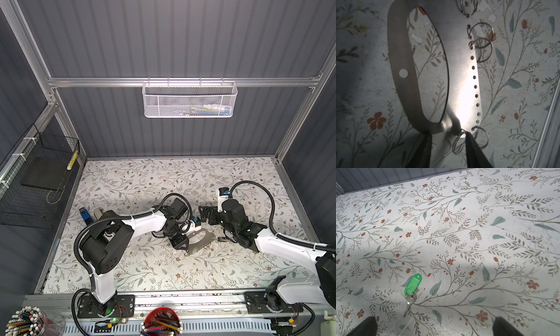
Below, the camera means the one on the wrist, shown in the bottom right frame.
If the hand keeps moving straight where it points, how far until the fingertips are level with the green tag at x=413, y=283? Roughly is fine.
Around 0.14 m forward.
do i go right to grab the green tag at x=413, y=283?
no
